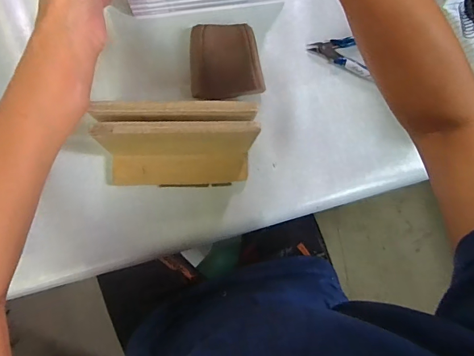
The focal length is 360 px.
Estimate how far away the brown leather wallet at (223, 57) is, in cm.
44.8
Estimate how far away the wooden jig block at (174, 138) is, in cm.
38.6
